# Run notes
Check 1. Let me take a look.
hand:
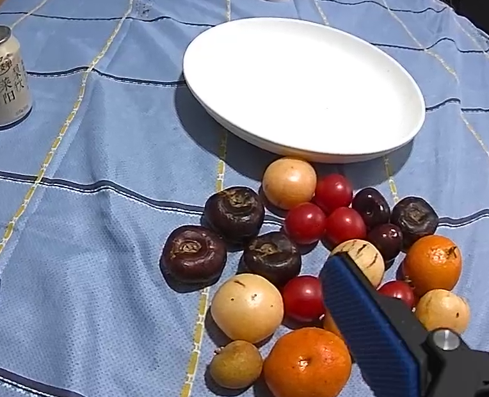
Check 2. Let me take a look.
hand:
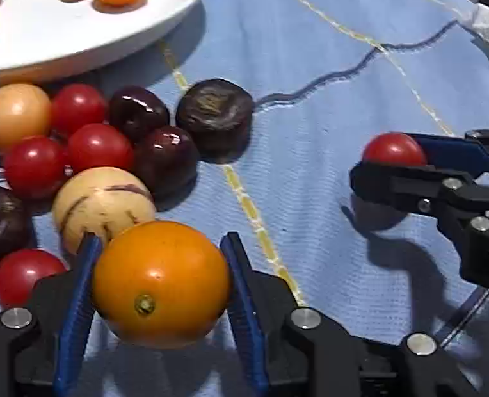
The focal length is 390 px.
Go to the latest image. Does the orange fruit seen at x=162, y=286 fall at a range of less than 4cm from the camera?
Nope
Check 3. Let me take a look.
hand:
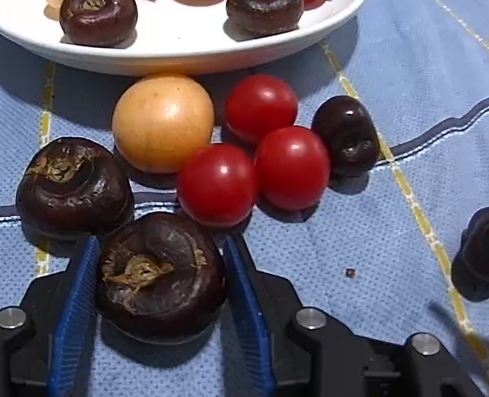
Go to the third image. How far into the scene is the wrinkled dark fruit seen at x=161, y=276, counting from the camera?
10.8cm from the camera.
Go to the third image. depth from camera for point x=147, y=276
I'd say 10.8cm.
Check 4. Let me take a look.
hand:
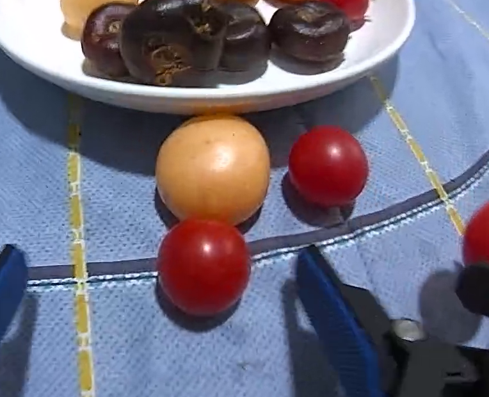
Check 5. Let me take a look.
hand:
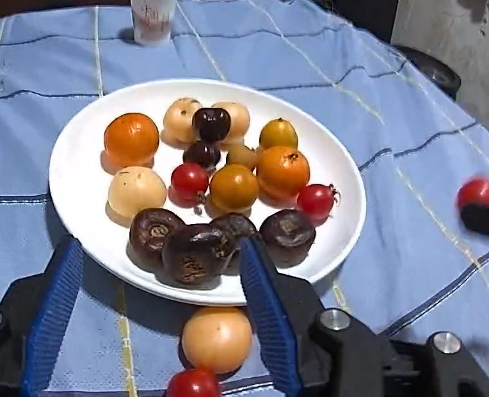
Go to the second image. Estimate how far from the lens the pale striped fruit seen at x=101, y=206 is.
I'd say 13.5cm.
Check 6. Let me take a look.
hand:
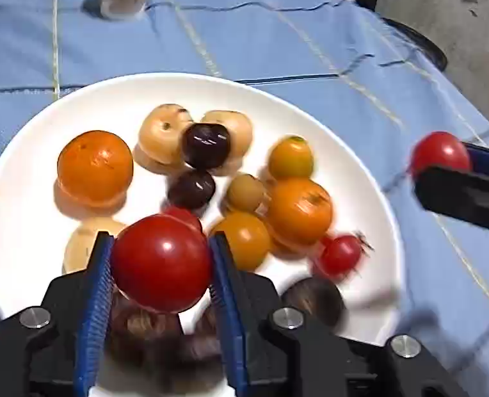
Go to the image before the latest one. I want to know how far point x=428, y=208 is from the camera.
I'd estimate 38.0cm.
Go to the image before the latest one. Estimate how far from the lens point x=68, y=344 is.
Point x=68, y=344 sits about 21.8cm away.
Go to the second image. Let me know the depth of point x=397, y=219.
Around 18.4cm.
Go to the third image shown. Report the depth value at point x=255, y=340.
Looks like 8.3cm.
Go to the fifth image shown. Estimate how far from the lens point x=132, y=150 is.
Somewhere near 30.4cm.
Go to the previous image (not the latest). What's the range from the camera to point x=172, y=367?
That's 22.5cm.
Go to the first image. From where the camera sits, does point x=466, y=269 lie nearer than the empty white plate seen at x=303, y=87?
Yep
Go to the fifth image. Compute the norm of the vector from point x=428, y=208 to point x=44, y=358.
My estimate is 38.6cm.
